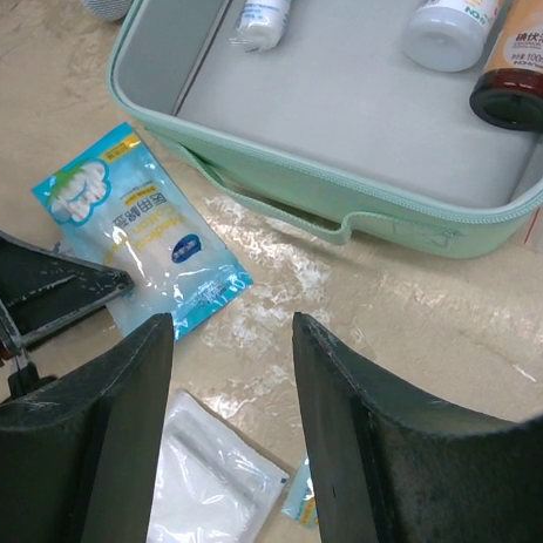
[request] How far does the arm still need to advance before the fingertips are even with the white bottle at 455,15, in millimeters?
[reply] 179
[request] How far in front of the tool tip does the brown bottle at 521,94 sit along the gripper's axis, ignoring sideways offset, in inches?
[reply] 5.2
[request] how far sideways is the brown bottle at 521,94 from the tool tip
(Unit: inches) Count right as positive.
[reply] 5.7
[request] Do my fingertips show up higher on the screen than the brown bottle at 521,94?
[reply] no
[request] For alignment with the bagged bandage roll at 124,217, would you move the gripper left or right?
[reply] left
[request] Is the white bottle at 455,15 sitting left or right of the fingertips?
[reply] right
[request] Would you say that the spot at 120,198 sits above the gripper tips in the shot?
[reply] yes
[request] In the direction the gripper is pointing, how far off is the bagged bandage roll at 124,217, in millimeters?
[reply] 162
